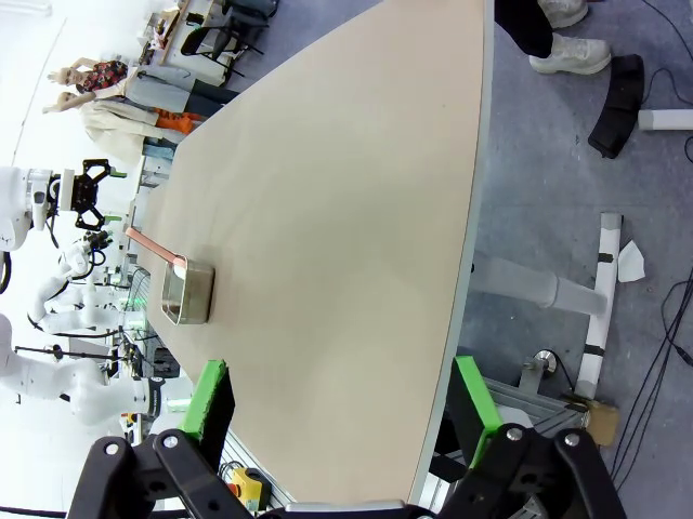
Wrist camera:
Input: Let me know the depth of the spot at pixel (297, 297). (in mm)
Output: 447 mm
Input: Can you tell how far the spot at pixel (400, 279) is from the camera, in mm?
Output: 325 mm
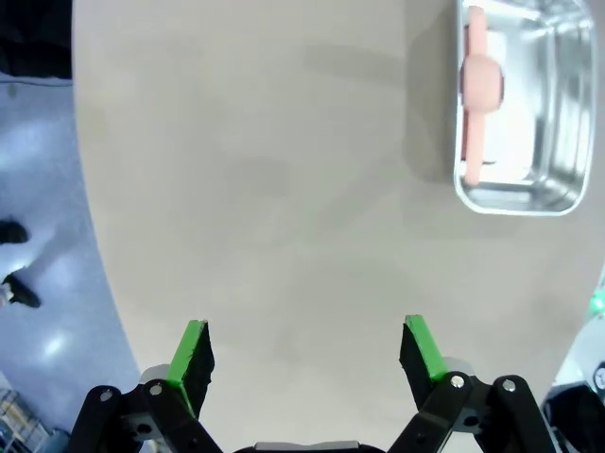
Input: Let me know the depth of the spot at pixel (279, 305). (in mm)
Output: 347 mm
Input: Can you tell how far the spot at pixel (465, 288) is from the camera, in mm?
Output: 319 mm
